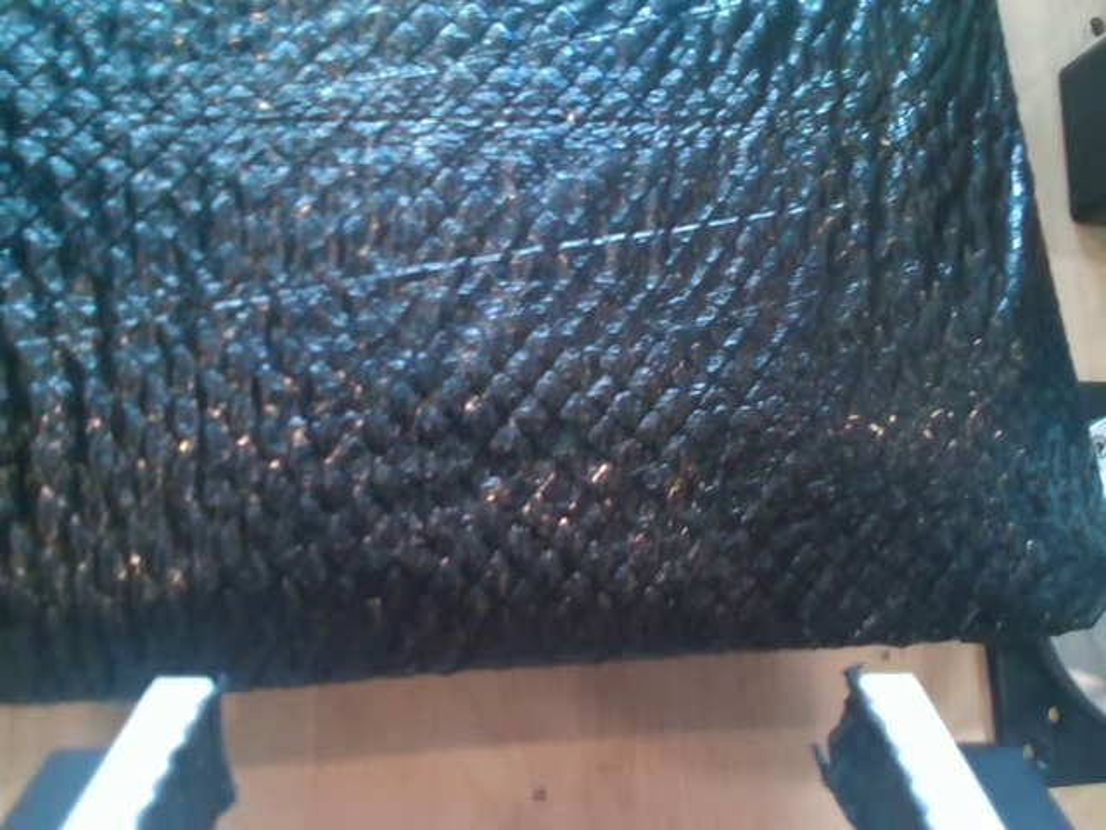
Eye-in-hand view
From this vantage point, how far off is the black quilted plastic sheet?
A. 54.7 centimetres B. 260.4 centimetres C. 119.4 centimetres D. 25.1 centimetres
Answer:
D
